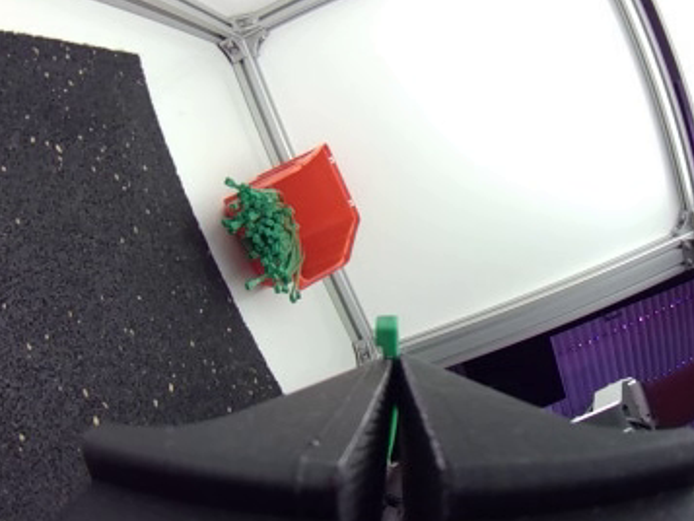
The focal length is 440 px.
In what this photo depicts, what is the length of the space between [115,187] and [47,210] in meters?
0.092

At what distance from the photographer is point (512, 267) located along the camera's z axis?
0.825m

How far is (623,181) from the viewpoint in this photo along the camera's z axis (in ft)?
2.426

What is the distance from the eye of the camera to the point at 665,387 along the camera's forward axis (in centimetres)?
204.5

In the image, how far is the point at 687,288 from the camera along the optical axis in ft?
7.635

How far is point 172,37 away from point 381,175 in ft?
1.487

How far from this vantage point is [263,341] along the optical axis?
54.7cm

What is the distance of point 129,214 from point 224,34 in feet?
1.595

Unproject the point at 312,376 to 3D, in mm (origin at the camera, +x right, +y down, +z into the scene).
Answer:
(-54, 172, 642)

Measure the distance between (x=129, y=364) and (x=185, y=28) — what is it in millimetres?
536

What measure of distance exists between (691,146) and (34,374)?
3.498 ft

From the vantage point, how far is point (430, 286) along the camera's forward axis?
86.3 centimetres

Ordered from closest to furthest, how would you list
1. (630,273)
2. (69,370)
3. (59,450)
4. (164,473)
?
1. (164,473)
2. (59,450)
3. (69,370)
4. (630,273)

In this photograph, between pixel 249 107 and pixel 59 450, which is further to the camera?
pixel 249 107

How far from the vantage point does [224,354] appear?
0.434 meters

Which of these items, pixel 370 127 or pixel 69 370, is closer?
pixel 69 370

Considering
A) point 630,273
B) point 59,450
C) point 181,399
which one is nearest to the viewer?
point 59,450

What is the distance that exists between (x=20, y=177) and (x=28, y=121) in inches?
2.01

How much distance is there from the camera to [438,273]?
85.2 cm

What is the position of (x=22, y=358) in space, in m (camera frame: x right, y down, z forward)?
(-0.202, 0.061, 0.213)

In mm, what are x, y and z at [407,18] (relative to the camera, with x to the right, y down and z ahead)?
(103, -451, 729)

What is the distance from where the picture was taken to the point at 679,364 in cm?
247.8

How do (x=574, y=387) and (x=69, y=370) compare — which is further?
(x=574, y=387)
